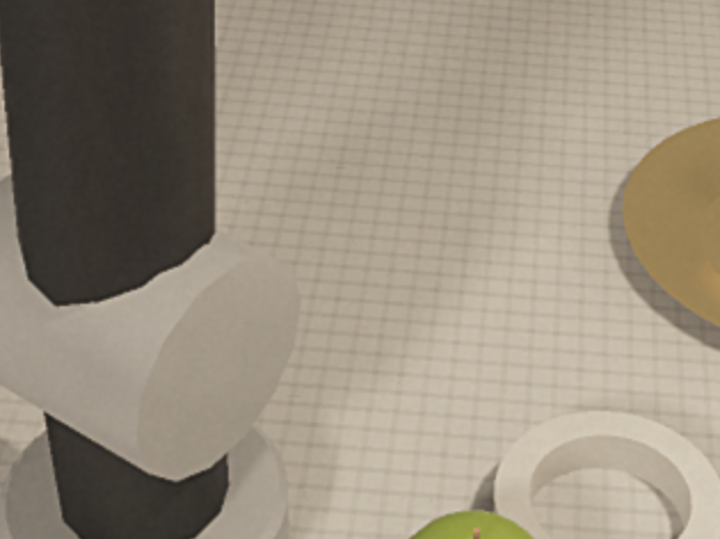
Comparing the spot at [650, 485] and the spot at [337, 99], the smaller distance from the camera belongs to the spot at [650, 485].
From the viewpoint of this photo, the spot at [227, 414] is 65.4 centimeters away.
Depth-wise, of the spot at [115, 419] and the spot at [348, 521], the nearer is the spot at [115, 419].
